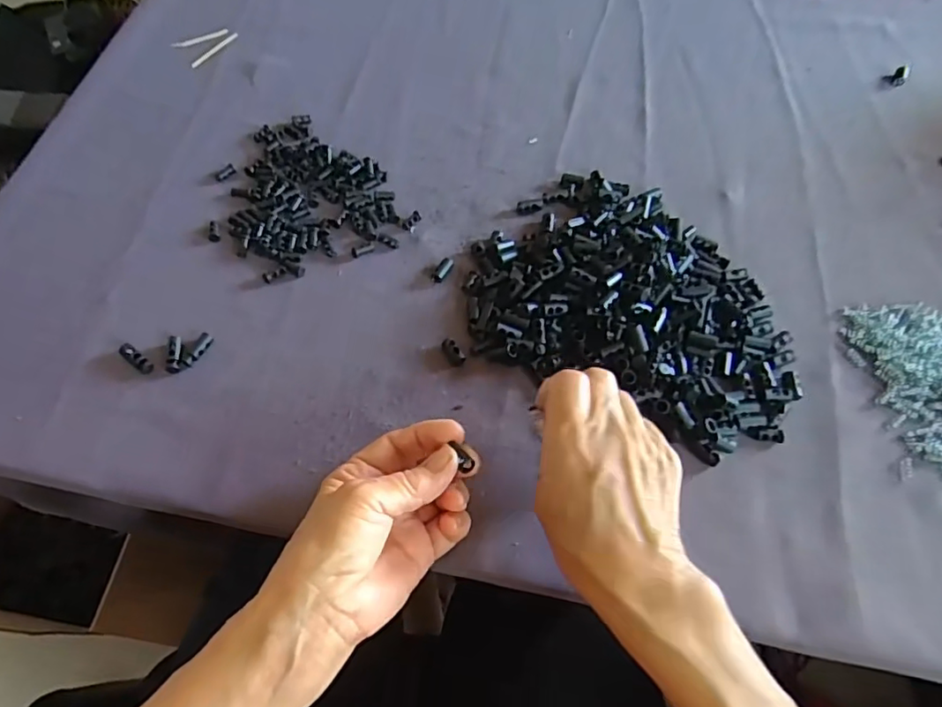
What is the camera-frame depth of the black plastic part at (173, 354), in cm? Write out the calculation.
Opposite edges: (175, 335), (172, 373)
Actual span parallel to the image plane ≈ 2.5 cm
Apparent span = √((175 - 172)² + (373 - 335)²) = 38 px
Focal length ≈ 580 px
Depth = focal length × actual span / apparent span = 580 × 2.5 / 38 = 38.2 cm
